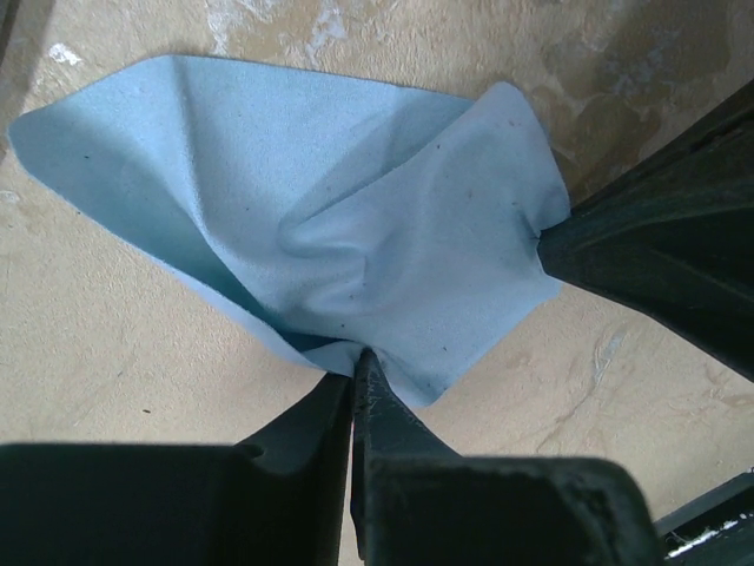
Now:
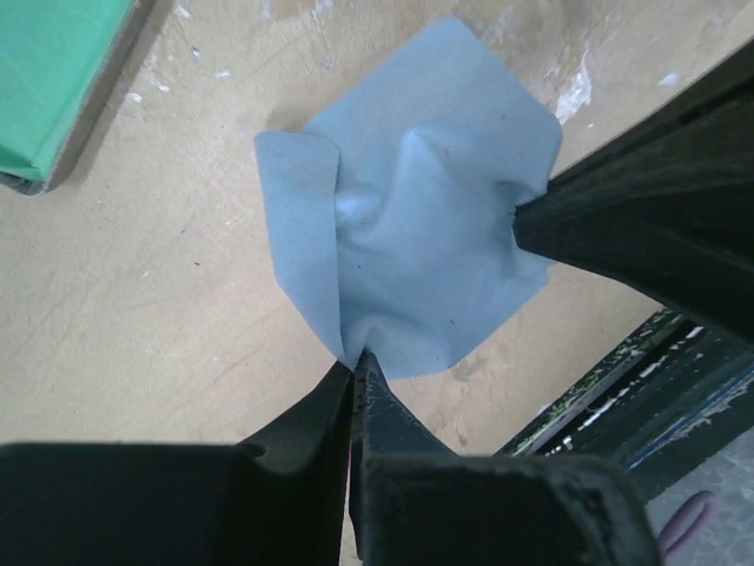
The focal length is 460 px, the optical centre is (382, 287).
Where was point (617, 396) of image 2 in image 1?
[720, 529]
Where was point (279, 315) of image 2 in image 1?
hidden
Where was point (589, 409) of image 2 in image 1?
[677, 537]
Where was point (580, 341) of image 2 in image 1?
[682, 475]
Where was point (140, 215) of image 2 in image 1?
[51, 356]
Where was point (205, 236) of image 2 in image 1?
[154, 379]
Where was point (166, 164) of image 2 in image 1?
[79, 291]
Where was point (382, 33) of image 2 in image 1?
[434, 82]
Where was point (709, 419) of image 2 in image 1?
out of view
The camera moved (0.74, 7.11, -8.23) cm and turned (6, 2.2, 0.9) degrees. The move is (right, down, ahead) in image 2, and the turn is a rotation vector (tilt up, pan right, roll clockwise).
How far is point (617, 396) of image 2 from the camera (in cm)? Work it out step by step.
In image 1: (720, 529)
Lens distortion: small
With the camera's turn undone = (720, 529) rotated by (-6, -2.2, -0.9) degrees = (718, 581)
Disparity in y = 581 - 396 = 185 px
Pixels from centre = 581 - 287 = 294 px
Depth = (focal length * move down - pixels from centre * move ahead) / disparity = (460 * 7.11 - 294 * (-8.23)) / 185 = (3270.6 - (-2419.62)) / 185 = 5690.22 / 185 = 30.8 cm
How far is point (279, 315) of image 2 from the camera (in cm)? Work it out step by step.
In image 1: hidden, so can't triangulate
Estimated depth ≈ 24.9 cm
